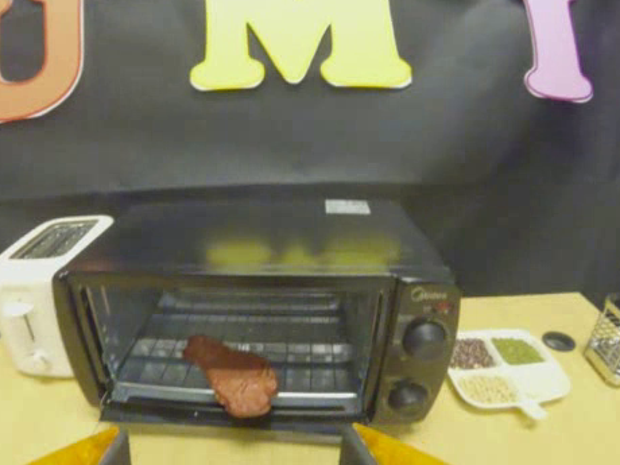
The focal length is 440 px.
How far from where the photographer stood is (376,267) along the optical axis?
0.33 meters

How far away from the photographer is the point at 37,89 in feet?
1.90

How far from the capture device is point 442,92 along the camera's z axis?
0.67 m

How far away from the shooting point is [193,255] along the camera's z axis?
35.4 centimetres

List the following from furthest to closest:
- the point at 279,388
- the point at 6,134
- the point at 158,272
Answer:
the point at 6,134 → the point at 279,388 → the point at 158,272

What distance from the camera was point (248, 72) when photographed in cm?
63.8

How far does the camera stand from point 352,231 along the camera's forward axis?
0.42 m

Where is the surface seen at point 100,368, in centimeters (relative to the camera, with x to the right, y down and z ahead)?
(-19.2, 14.4, 35.0)

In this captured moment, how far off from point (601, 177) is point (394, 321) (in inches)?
27.38

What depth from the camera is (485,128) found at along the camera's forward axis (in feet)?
2.25

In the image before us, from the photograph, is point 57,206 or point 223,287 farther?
point 57,206

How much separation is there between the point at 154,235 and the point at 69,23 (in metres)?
0.50

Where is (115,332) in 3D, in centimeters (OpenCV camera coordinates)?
(-18.8, 11.1, 38.3)

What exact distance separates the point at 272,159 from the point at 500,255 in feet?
1.49

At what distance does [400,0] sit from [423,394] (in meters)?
0.67

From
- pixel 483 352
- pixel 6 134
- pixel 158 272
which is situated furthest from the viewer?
pixel 6 134

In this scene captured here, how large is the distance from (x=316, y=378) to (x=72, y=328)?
0.791 ft

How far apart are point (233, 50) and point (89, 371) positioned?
0.56m

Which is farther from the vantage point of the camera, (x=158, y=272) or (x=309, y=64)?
(x=309, y=64)

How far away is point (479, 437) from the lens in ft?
1.25

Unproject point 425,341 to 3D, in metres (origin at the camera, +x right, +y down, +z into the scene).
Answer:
(0.092, 0.095, 0.322)

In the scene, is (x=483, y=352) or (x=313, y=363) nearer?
(x=313, y=363)

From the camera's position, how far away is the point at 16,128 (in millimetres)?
590
